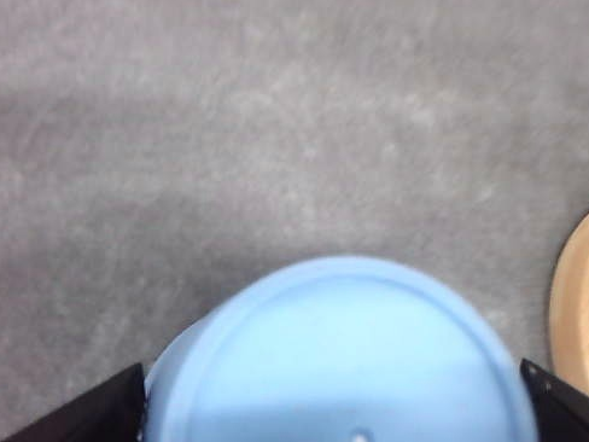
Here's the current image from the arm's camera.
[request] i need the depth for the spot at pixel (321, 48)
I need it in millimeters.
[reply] 238 millimeters.
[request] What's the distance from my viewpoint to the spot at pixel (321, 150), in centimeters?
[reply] 22.1 centimeters.
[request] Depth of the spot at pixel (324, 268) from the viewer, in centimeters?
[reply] 9.1 centimeters.
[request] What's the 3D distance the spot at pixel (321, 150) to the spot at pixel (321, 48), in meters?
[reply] 0.048 meters.
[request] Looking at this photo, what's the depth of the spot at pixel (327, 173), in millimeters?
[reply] 218 millimeters.
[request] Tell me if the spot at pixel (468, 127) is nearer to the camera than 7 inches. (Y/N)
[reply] N.
